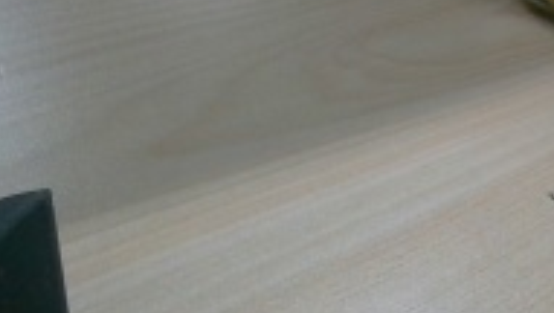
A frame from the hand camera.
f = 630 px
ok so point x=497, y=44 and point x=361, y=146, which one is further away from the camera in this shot Point x=497, y=44
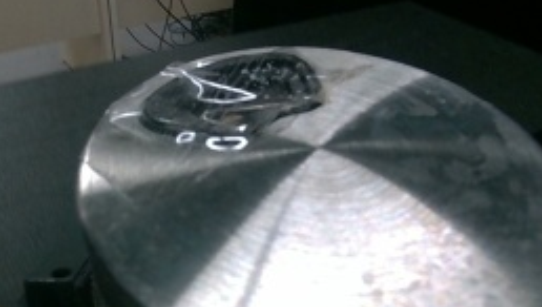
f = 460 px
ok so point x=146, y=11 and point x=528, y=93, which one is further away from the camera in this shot Point x=146, y=11
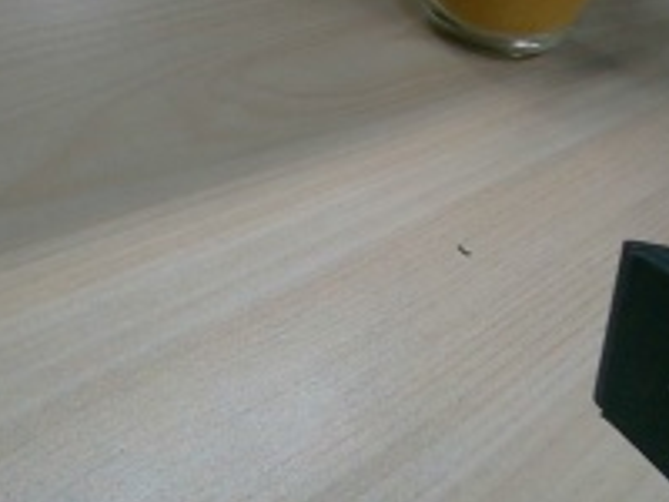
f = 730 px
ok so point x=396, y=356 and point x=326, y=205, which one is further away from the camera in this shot Point x=326, y=205
